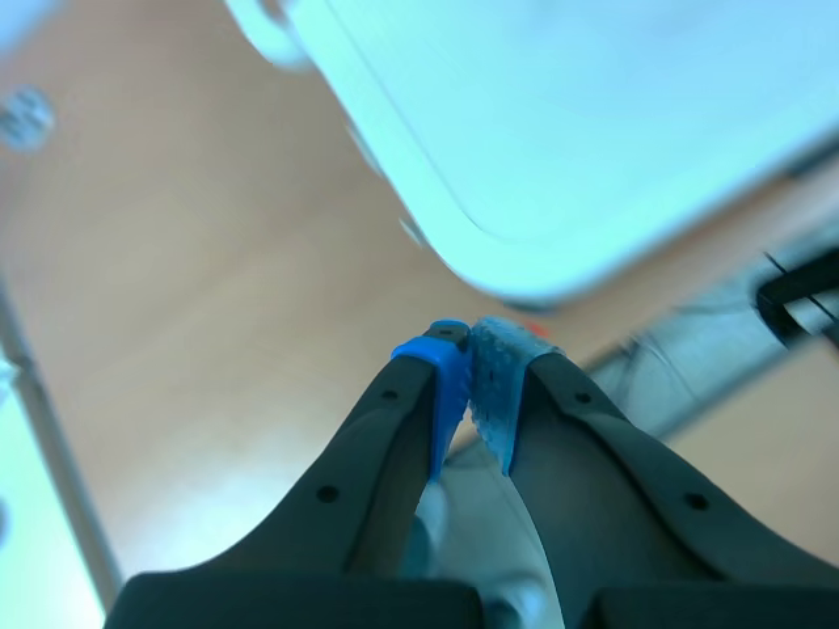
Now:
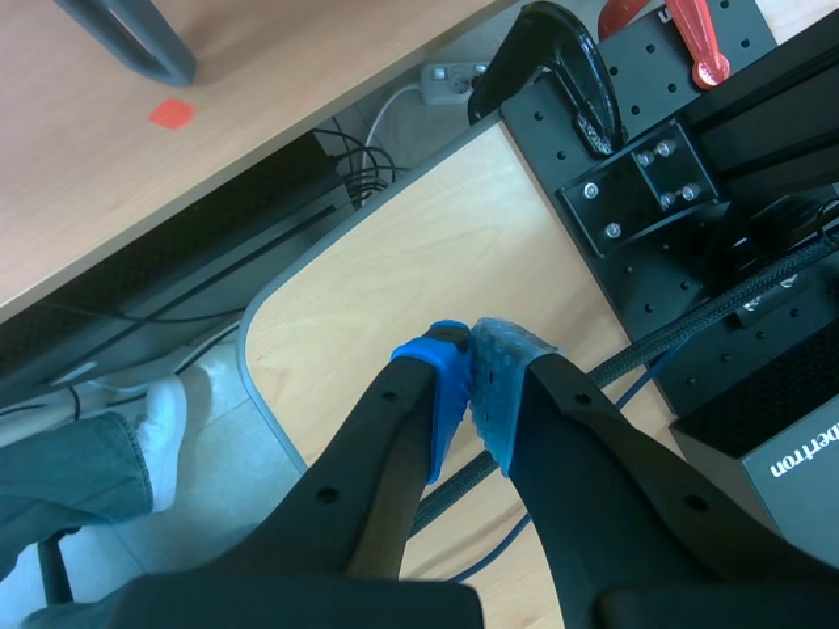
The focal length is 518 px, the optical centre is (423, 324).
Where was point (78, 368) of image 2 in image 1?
hidden
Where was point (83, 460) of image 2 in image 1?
hidden
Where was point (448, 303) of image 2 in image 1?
[788, 506]
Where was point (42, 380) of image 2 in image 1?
hidden
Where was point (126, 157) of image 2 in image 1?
hidden
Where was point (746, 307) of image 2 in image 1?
out of view
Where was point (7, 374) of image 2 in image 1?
hidden
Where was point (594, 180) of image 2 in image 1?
out of view
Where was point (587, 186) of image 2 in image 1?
out of view
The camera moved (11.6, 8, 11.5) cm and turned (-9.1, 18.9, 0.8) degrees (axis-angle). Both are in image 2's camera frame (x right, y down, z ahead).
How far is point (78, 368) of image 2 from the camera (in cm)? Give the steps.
Match in image 1: hidden, so can't triangulate
Depth by eye ≈ 62.3 cm
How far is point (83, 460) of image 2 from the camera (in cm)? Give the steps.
Match in image 1: hidden, so can't triangulate
Depth by eye ≈ 79.0 cm
